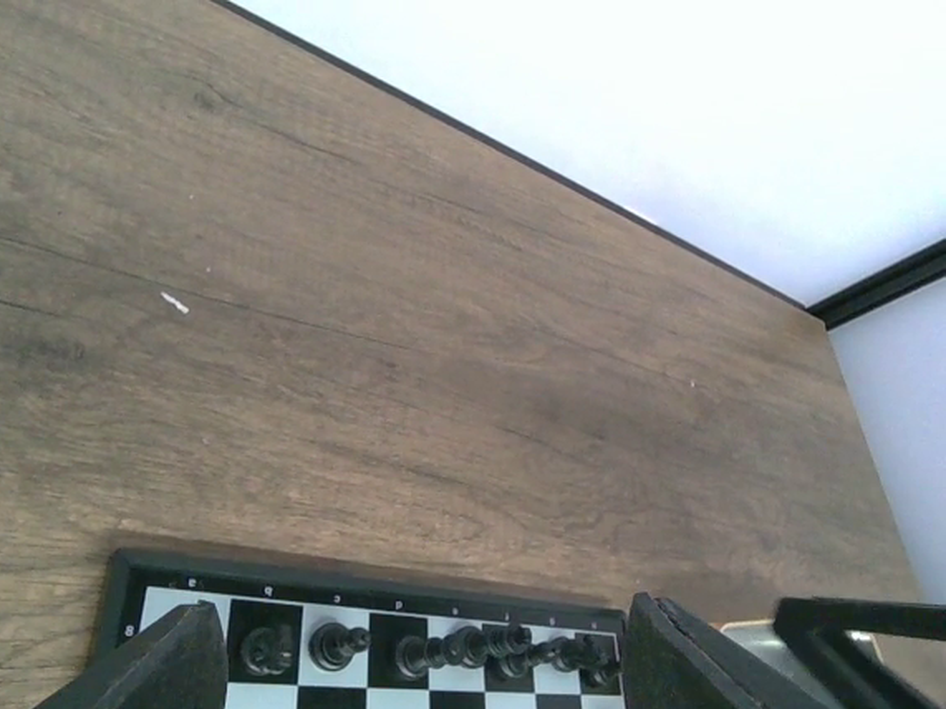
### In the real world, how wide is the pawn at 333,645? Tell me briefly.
The real-world width of the pawn at 333,645 is close to 2.2 centimeters.

